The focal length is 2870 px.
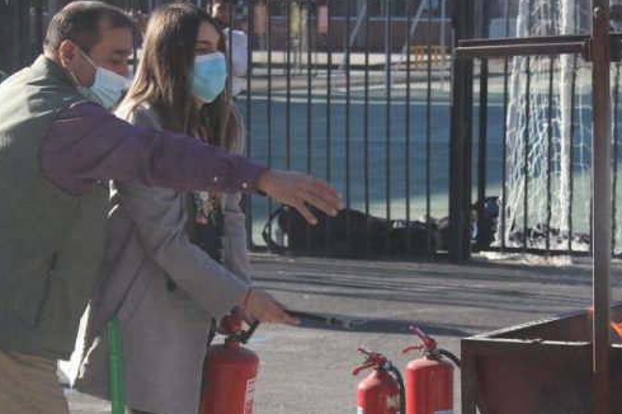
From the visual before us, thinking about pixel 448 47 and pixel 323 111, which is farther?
pixel 323 111

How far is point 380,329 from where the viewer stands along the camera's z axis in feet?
58.4

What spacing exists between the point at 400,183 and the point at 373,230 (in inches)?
439

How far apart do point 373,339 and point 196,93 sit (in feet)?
28.1

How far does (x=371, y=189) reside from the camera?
109 feet

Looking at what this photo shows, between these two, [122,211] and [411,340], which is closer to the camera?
[122,211]

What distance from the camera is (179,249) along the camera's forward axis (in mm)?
8439

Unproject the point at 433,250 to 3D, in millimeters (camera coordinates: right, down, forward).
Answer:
(963, 344, 22524)

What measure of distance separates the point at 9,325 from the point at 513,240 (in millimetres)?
15666

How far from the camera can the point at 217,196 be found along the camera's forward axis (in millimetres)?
9074

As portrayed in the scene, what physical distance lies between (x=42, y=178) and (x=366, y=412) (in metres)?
3.12

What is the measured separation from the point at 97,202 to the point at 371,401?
2.79m

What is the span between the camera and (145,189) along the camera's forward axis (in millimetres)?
8477

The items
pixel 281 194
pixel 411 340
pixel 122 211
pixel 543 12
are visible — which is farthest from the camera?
pixel 543 12

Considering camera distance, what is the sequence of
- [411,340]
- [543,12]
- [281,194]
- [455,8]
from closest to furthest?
[281,194] < [411,340] < [455,8] < [543,12]

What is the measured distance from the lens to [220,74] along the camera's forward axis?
29.2ft

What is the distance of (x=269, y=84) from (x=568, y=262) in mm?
2745

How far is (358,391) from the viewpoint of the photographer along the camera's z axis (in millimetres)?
10654

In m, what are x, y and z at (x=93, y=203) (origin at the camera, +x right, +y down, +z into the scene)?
(-0.61, -0.01, 8.12)

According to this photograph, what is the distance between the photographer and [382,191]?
32.6m

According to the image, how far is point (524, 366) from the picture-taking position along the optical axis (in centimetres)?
789

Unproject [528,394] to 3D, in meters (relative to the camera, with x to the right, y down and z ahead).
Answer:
(0.60, 0.52, 7.91)
